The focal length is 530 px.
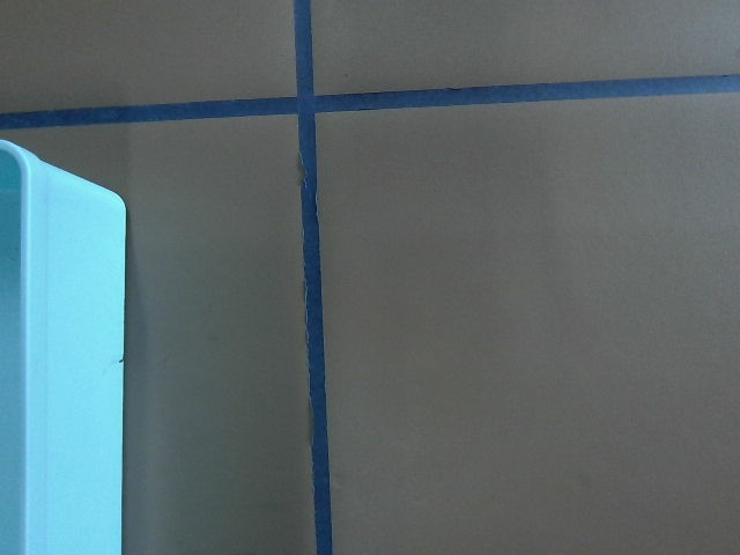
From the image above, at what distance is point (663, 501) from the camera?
0.323m

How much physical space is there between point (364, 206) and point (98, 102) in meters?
0.176

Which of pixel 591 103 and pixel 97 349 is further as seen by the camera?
pixel 591 103

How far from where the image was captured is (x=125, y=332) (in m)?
0.330

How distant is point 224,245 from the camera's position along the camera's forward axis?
32.8 centimetres

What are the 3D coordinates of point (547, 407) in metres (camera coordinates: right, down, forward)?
(0.107, 0.080, 0.324)

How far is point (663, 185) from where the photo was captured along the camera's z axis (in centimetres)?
31.9

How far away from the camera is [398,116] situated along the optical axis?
12.73 inches

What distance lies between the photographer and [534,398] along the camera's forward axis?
1.064ft

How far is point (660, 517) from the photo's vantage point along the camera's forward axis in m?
0.323

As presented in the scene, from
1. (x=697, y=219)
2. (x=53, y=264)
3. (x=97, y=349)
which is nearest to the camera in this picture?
(x=53, y=264)

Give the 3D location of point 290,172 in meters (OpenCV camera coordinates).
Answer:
(-0.049, -0.063, 0.326)

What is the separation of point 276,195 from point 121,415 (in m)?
0.167

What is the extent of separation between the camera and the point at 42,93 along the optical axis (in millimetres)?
329

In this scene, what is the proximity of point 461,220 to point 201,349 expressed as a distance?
17.8 centimetres

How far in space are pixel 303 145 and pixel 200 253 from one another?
0.301 ft

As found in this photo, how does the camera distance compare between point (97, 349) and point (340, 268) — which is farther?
point (340, 268)

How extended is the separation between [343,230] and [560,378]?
159 millimetres

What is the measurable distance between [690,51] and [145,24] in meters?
0.330

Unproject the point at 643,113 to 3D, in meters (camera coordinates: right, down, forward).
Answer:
(0.162, -0.097, 0.319)

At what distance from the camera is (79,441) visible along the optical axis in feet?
0.871

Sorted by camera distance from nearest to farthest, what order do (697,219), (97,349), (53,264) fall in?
(53,264) → (97,349) → (697,219)
